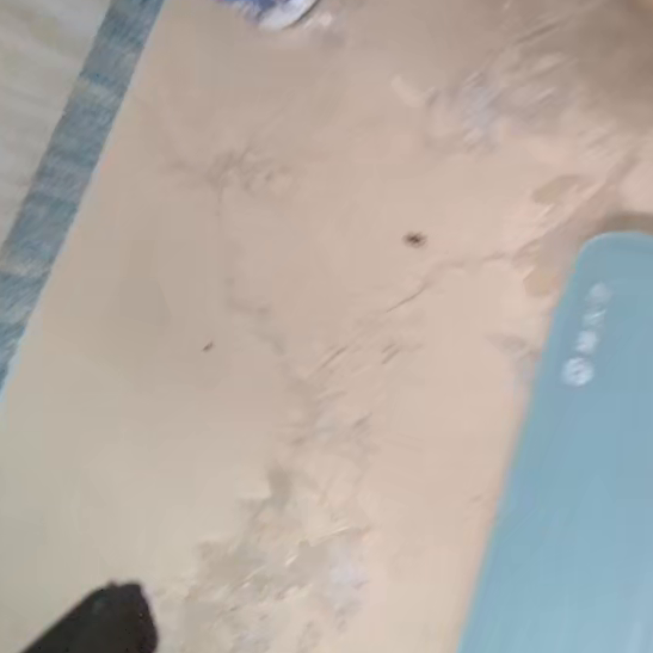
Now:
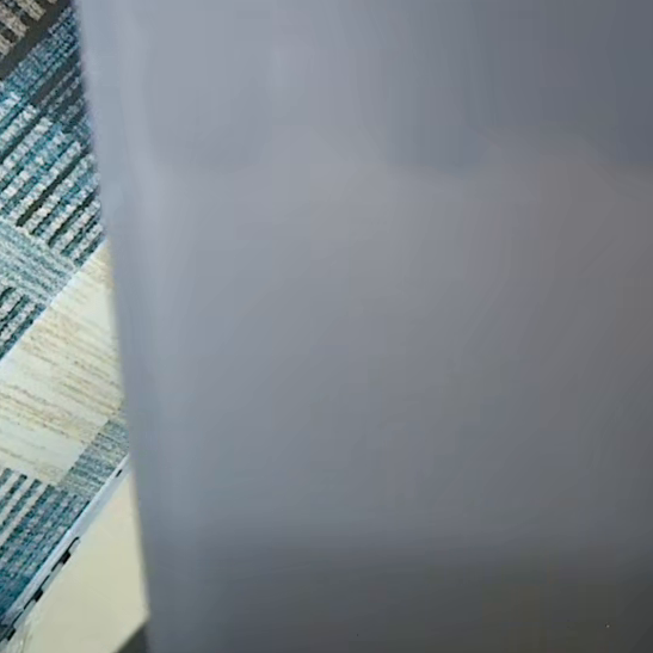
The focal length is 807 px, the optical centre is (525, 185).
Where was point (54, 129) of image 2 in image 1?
out of view
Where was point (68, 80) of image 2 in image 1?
out of view
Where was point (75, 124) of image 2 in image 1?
out of view
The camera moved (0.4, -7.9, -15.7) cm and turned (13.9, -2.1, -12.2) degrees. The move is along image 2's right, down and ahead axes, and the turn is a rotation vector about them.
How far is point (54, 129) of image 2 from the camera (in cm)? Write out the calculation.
Same point in image 1: out of view, so can't triangulate
Depth ≈ 58.3 cm
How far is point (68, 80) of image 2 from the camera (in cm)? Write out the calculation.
Same point in image 1: out of view, so can't triangulate
Depth ≈ 58.1 cm
